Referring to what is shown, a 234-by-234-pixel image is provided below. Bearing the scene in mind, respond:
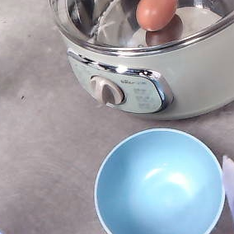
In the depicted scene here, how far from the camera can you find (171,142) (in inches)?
14.85

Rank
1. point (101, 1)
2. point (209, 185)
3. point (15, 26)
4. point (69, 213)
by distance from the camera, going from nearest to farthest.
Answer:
point (209, 185)
point (69, 213)
point (101, 1)
point (15, 26)

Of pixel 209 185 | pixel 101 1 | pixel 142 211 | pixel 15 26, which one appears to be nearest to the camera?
pixel 209 185

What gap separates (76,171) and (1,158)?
0.372ft

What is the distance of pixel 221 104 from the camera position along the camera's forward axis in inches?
15.50

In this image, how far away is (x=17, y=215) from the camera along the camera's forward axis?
434 millimetres

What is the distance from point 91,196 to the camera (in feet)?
1.379

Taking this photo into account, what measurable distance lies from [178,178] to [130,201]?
2.15 inches

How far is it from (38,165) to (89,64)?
0.164 metres

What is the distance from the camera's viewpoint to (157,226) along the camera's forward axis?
1.217ft

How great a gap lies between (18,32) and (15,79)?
10.2 cm

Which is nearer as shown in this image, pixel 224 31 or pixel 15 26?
pixel 224 31

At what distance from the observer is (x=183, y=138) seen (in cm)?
36.6

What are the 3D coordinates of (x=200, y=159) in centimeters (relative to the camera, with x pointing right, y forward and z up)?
(8.1, 36.6, -4.1)

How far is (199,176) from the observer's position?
1.231 feet

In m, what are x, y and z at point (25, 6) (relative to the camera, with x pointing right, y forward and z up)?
(-0.160, 0.640, 0.194)

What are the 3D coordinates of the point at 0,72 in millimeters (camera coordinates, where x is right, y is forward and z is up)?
(-183, 572, 69)

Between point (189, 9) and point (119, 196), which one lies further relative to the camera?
point (189, 9)

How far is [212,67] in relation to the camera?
0.342m

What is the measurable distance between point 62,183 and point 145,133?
129mm

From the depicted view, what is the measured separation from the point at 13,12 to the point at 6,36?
5.5 centimetres

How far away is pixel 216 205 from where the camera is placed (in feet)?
1.092

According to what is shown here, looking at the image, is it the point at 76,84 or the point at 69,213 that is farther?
the point at 76,84
